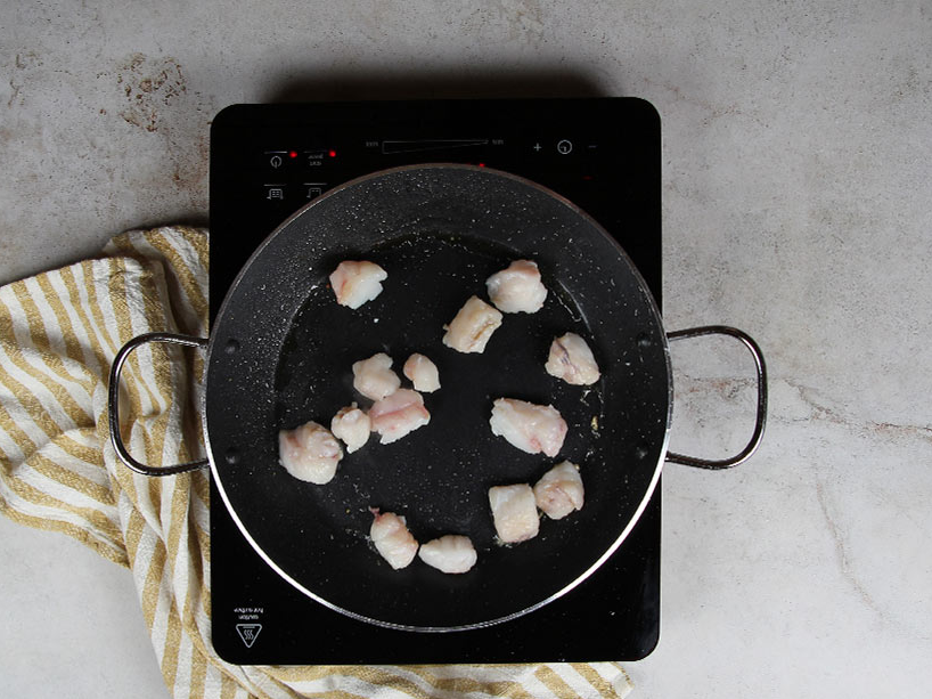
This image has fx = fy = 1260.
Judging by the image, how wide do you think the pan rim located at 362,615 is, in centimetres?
28.4 centimetres.
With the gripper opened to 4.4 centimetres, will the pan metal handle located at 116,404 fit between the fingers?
No.
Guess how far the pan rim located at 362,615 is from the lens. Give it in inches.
31.2 inches.
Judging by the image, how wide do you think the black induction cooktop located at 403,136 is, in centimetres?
28.1 centimetres.
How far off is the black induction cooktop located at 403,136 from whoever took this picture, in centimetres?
79.2 centimetres.
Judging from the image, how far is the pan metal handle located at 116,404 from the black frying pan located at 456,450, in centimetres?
21.1 centimetres.
